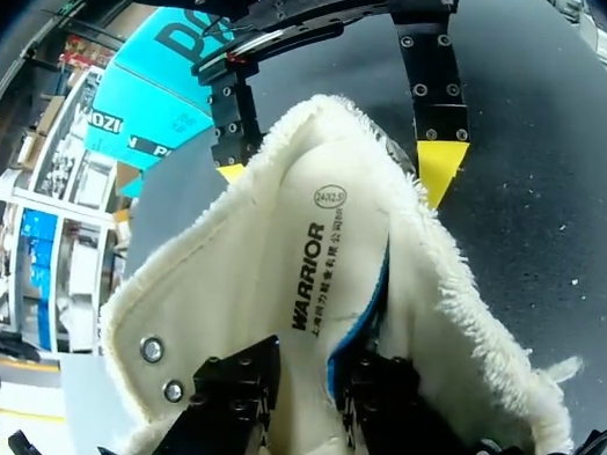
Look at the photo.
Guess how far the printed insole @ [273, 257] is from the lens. 4.2 inches
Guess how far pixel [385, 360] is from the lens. 3.0 inches
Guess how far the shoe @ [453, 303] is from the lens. 2.1 inches
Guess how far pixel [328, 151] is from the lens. 4.2 inches
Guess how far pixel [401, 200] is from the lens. 3.1 inches
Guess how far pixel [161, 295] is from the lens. 2.8 inches
